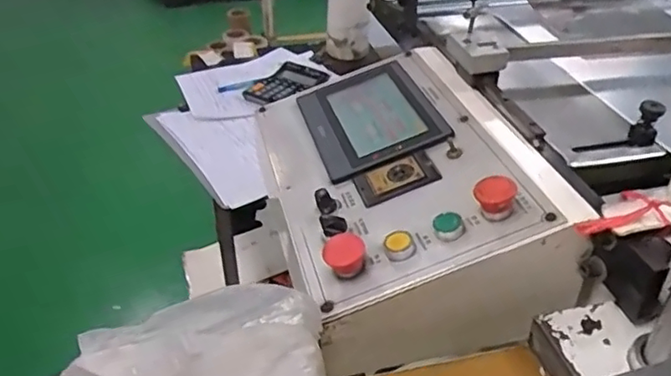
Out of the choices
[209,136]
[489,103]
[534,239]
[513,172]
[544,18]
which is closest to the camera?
[534,239]

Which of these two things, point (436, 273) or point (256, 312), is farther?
point (436, 273)

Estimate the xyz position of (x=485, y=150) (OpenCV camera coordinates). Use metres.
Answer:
(0.160, -0.040, 0.661)

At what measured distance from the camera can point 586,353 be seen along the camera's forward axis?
522 mm

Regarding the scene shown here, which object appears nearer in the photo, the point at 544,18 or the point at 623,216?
the point at 623,216

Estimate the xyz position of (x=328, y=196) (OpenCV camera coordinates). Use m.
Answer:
(-0.008, 0.009, 0.655)

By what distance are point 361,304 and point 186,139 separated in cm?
64.2

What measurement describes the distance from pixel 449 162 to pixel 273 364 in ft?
1.077

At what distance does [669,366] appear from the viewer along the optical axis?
424mm

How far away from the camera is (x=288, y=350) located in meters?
0.442

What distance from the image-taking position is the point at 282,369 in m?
0.425

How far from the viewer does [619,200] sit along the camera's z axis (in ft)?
1.868

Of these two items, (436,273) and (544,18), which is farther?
(544,18)

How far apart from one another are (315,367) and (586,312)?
267 mm

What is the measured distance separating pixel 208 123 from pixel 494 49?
1.874 ft

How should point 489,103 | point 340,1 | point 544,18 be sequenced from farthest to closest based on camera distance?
1. point 340,1
2. point 544,18
3. point 489,103

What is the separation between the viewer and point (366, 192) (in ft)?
2.194

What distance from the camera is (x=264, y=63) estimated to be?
1321 millimetres

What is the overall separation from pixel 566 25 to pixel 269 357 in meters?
0.803

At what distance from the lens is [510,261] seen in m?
0.560

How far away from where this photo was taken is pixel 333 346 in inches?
22.20

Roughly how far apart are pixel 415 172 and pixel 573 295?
0.651ft

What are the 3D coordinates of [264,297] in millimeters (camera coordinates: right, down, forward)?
(-58, 90, 506)
